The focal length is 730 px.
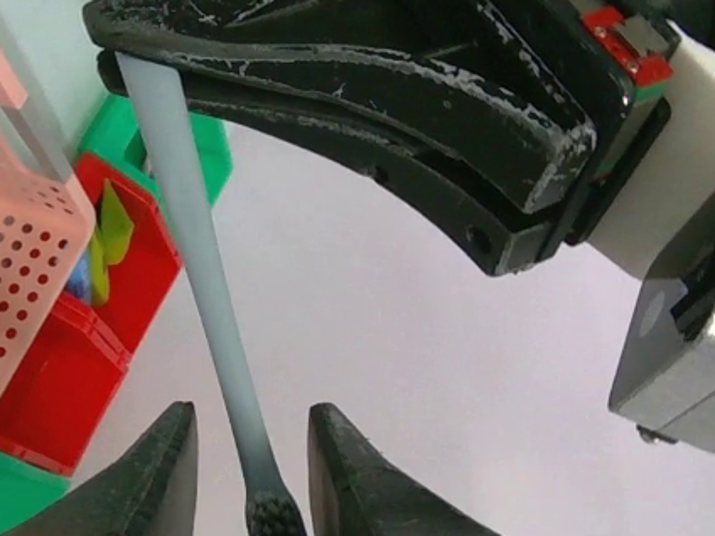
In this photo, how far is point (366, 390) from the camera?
32.78 inches

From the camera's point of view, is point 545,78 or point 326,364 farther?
point 326,364

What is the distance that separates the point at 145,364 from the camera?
0.82 metres

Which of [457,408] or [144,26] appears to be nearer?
[144,26]

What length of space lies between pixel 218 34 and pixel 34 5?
390 mm

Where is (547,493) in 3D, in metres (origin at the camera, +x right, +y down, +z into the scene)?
(0.200, 0.242, 0.796)

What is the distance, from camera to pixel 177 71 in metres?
0.18

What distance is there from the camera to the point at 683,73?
0.494 ft

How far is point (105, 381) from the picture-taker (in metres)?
0.67

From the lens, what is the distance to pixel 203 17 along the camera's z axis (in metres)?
0.18

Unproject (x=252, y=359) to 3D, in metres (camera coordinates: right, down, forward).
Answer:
(-0.124, 0.108, 0.835)

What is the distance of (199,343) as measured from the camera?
0.84 metres

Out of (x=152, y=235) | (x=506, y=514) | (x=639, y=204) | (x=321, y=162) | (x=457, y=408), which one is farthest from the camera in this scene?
(x=321, y=162)

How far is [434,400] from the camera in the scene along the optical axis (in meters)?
0.83

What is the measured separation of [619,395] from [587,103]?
0.192ft

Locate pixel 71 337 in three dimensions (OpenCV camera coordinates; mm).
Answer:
(-255, 62, 616)

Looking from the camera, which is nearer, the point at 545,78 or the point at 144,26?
the point at 545,78

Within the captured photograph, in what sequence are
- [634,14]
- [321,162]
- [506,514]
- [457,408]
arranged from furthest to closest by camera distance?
[321,162], [457,408], [506,514], [634,14]

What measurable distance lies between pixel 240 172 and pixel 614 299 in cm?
49.2

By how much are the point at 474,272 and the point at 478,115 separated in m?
0.78

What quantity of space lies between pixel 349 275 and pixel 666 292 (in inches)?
29.55

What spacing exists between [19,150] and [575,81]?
1.523ft

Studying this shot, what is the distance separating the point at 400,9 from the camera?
0.586 feet
